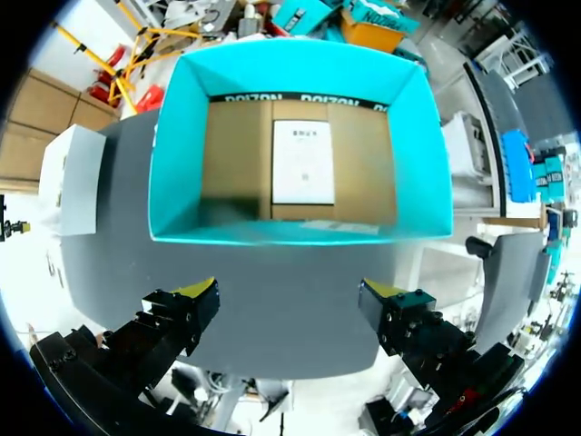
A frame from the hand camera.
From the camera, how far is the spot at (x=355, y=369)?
Roughly 355 mm.

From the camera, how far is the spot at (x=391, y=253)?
Roughly 351 mm.

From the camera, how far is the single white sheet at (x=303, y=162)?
Roughly 345 mm.

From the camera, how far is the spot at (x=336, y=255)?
Roughly 349 mm.

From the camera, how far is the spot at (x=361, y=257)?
Roughly 350 mm.

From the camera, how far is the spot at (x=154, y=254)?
Roughly 346 mm.

